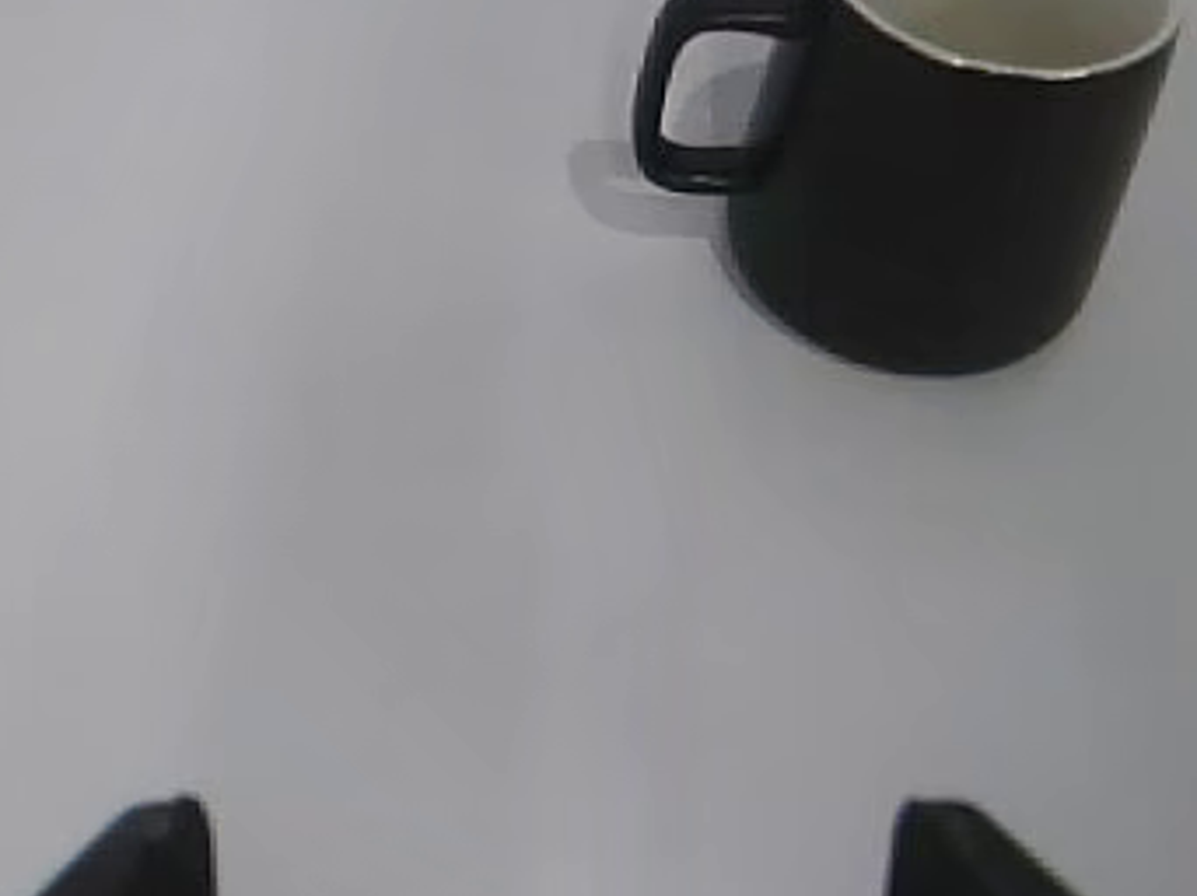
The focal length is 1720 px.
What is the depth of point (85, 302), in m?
0.40
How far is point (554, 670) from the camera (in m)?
0.34
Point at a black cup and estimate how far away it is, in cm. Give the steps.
Pixel: (943, 222)
Edge pixels: (658, 20), (1129, 178)
Apparent size = sqrt((1129 - 658)^2 + (178 - 20)^2) = 497 px
Real size ≈ 11.1 cm
Distance = focal length * real size / apparent size = 1720 * 11.1 / 497 = 38.4 cm
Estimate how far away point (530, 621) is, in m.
0.35
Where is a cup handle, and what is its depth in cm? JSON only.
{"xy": [764, 12], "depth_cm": 38.2}
